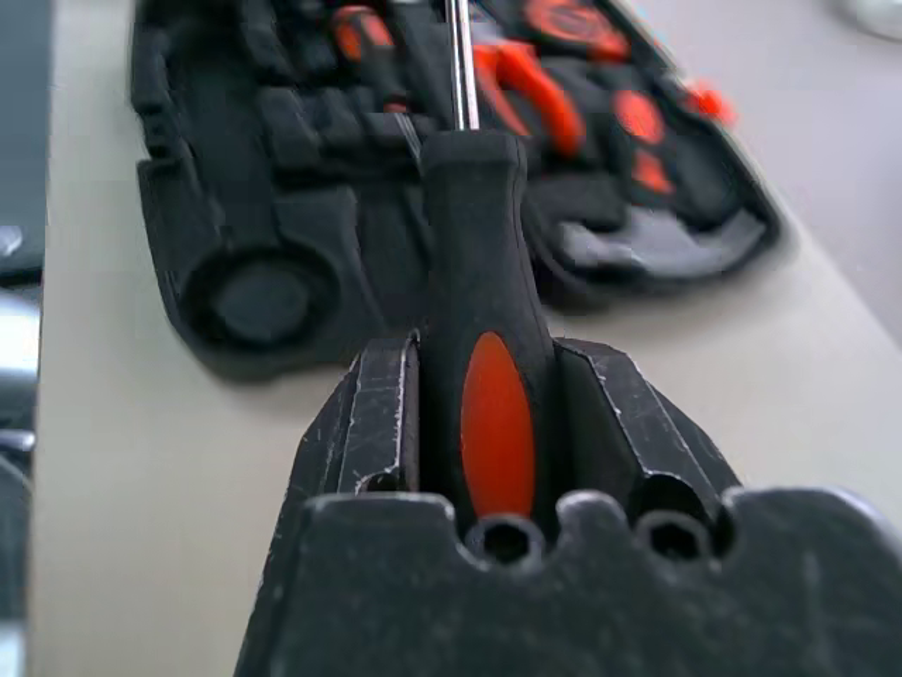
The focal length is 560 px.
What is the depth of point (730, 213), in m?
0.278
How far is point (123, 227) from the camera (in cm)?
24.1
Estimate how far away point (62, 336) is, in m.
0.211
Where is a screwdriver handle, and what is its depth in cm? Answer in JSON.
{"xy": [471, 408], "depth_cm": 8.3}
